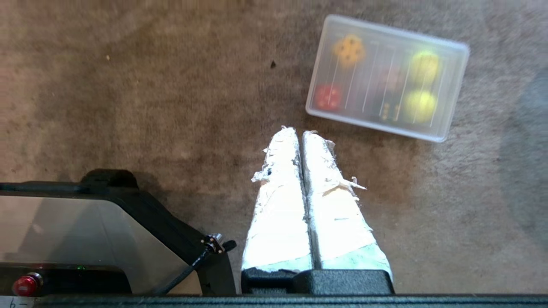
<question>width of the yellow die @ (349, 49)?
(a) 53mm
(b) 205mm
(c) 404mm
(d) 104mm</question>
<answer>a</answer>
<question>Give me the depth of the yellow die @ (349, 49).
(a) 746mm
(b) 519mm</question>
<answer>b</answer>
